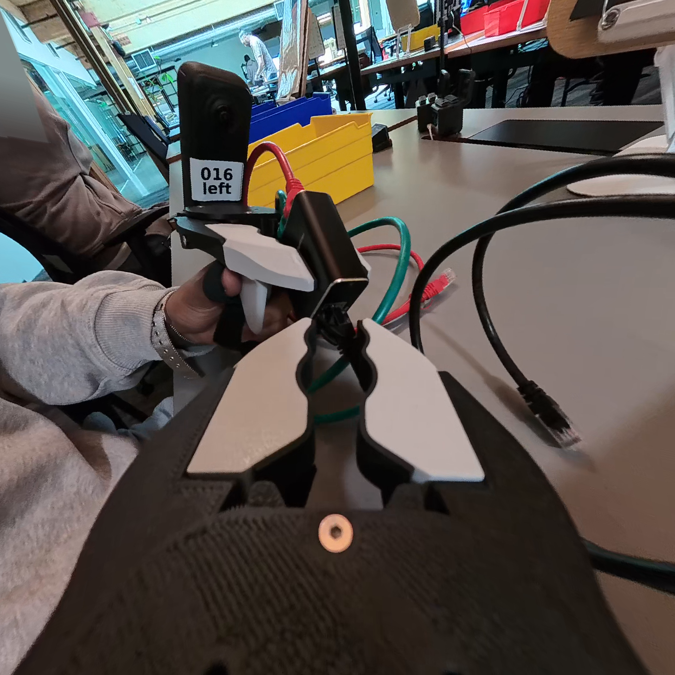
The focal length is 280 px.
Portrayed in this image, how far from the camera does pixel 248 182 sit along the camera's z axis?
0.768ft

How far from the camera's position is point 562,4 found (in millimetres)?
256

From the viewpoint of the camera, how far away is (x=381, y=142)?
632mm

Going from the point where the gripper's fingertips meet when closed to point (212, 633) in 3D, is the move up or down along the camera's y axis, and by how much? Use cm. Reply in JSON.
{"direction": "down", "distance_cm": 4.8}

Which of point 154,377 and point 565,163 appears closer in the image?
point 565,163

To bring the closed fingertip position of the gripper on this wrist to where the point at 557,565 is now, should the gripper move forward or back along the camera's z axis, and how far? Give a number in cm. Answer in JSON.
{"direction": "back", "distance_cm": 9.5}

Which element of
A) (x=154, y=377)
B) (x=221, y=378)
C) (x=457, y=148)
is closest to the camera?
(x=221, y=378)

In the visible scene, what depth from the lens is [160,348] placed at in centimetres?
24.9

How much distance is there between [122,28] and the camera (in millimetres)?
4489

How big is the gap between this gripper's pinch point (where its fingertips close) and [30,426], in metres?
0.317

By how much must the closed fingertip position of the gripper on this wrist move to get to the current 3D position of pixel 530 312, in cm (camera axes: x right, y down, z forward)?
(15.4, -1.3, 8.1)

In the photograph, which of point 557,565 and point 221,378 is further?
point 221,378

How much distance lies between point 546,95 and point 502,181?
2.155 meters

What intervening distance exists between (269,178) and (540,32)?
1.806 metres

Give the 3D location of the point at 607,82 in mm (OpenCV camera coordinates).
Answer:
(1228, -1158, 1288)

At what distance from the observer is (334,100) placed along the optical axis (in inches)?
160.41

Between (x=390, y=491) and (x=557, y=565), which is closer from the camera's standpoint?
(x=557, y=565)

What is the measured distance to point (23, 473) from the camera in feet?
0.677

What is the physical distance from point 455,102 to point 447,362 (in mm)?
591

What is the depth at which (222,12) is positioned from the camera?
15.235ft

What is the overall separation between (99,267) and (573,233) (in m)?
1.218

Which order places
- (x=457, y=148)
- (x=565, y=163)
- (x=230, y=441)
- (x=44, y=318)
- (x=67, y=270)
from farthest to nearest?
(x=67, y=270) > (x=457, y=148) > (x=565, y=163) > (x=44, y=318) > (x=230, y=441)

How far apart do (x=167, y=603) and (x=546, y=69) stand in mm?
2580

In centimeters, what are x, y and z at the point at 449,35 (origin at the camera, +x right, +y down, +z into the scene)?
(80.6, -216.6, 203.2)

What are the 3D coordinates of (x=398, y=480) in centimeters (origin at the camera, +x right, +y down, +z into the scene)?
(1.5, 3.5, 6.9)

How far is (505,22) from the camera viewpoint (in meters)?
1.537

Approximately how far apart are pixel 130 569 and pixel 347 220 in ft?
1.467
